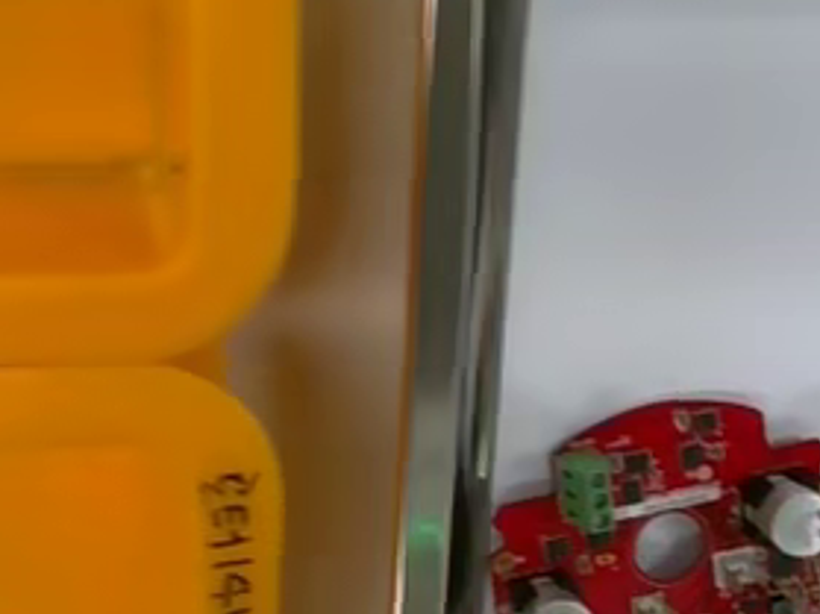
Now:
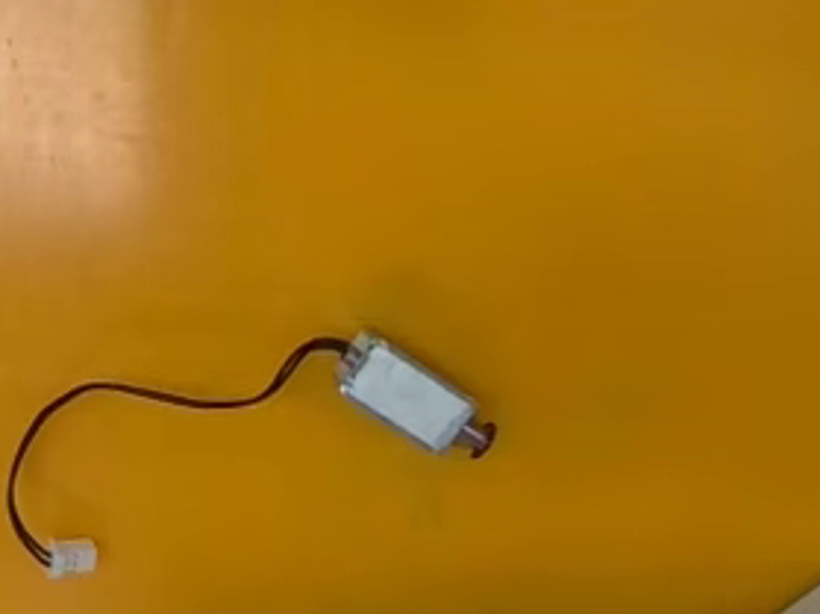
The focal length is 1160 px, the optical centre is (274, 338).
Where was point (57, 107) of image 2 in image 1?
out of view
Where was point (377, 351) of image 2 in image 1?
out of view
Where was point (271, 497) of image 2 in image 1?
out of view
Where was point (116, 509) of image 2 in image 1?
out of view
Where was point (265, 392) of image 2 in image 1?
out of view
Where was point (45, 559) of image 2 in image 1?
out of view
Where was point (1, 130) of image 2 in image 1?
out of view
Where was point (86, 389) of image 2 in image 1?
out of view
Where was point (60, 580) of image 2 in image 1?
out of view
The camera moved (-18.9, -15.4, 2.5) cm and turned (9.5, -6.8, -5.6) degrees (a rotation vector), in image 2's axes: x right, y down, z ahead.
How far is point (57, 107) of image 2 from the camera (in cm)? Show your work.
Same point in image 1: out of view, so can't triangulate
Depth by eye: about 19.1 cm
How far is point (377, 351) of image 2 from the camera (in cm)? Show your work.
Same point in image 1: out of view, so can't triangulate
Depth by eye: about 18.5 cm
